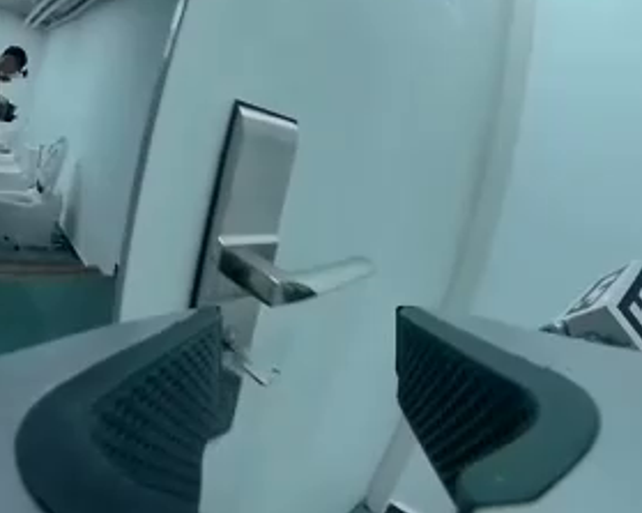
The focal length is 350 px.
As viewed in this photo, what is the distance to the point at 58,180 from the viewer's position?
281.9 centimetres

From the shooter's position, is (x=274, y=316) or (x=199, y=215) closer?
(x=199, y=215)

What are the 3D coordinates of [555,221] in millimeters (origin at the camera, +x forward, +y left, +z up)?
(775, -575, 55)

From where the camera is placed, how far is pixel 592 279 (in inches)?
29.53

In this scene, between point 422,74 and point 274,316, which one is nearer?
point 274,316

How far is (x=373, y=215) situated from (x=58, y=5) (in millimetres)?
4202

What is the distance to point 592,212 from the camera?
28.63 inches

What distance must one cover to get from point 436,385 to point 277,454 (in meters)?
0.476

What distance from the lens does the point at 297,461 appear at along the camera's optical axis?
21.65 inches

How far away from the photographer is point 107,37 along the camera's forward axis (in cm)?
225.6

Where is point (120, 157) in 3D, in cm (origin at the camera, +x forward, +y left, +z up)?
(213.6, 139.8, 61.9)

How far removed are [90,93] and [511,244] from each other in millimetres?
3206

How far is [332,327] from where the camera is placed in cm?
46.9

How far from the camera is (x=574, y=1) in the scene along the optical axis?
62.5 centimetres

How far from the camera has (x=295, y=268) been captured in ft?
1.184

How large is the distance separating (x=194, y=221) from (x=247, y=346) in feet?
0.460

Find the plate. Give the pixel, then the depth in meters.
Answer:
(256, 217), 0.275 meters

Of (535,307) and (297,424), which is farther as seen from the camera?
(535,307)
